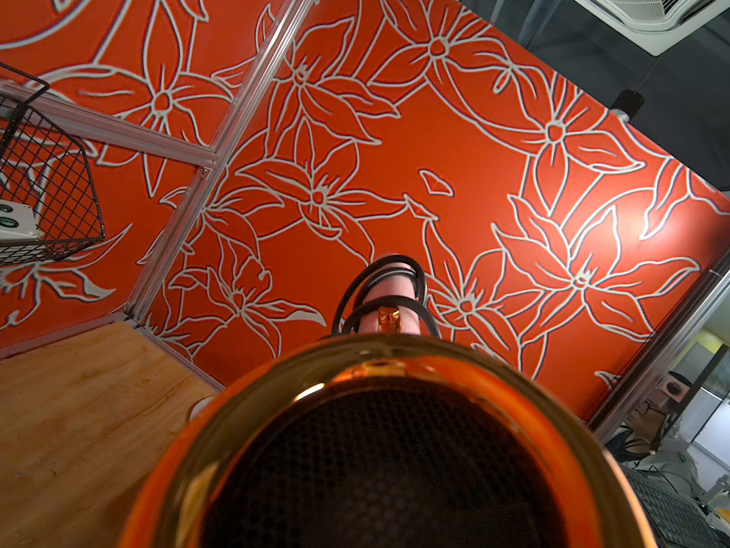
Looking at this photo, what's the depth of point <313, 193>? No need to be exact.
76 cm.
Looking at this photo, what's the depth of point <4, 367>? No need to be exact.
56 cm.
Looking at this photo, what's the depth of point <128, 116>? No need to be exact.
54 cm.
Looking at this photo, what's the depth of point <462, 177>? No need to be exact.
70 cm.
